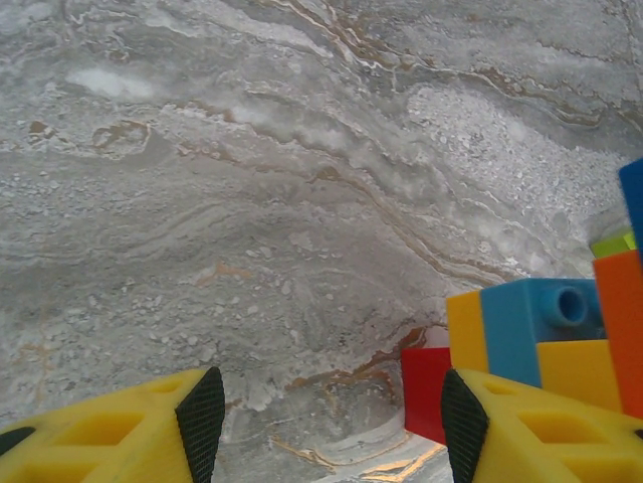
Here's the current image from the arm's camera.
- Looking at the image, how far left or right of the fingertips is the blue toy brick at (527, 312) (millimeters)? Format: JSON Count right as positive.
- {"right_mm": 47}
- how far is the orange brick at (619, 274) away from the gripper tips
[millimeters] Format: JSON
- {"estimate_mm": 64}
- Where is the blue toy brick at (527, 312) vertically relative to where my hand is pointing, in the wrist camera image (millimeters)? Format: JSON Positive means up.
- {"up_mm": 16}
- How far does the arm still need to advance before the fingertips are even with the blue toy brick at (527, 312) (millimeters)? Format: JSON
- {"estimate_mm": 9}
